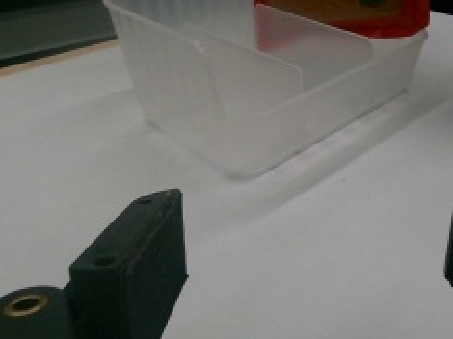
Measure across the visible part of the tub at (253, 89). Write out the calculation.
Actual size ≈ 18.6 cm
Edges: (117, 28), (360, 115)
Apparent size = sqrt((360 - 117)^2 + (115 - 28)^2) = 258 px
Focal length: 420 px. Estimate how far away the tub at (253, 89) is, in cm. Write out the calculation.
Depth = focal length * actual size / apparent size = 420 * 18.6 / 258 = 30.3 cm
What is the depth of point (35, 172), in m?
0.282
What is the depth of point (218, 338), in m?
0.192
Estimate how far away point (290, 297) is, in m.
0.209
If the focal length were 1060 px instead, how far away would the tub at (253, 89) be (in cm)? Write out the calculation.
Depth = focal length * actual size / apparent size = 1060 * 18.6 / 258 = 76.4 cm
